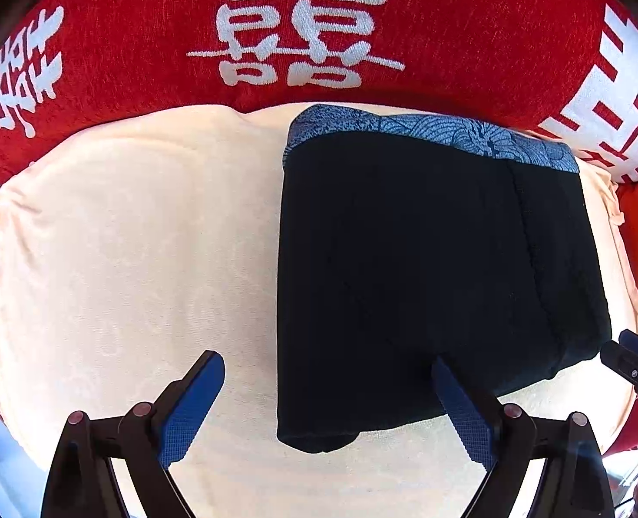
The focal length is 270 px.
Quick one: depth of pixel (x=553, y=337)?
about 11.4 centimetres
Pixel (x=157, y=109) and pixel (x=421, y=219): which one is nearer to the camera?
pixel (x=421, y=219)
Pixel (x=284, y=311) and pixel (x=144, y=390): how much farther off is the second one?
about 4.6 centimetres
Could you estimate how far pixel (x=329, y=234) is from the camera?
about 13.5 centimetres
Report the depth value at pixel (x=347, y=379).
about 11.6 centimetres
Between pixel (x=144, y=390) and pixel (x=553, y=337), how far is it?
about 31.9 centimetres
